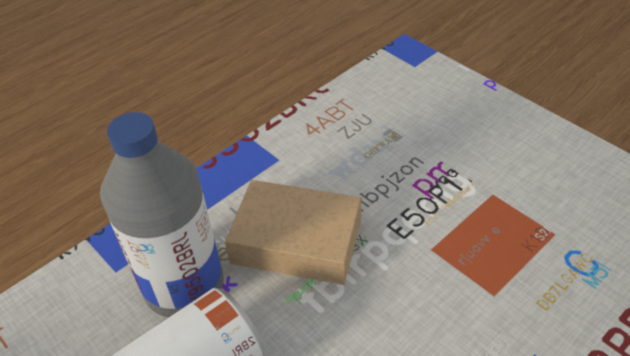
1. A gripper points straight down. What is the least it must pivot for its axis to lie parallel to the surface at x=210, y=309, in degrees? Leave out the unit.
82
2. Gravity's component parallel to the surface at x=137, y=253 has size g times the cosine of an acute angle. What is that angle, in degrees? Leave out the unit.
0
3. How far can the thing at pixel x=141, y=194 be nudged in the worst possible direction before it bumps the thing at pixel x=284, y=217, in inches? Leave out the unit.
0.3
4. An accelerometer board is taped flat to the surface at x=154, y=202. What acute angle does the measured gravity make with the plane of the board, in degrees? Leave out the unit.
31
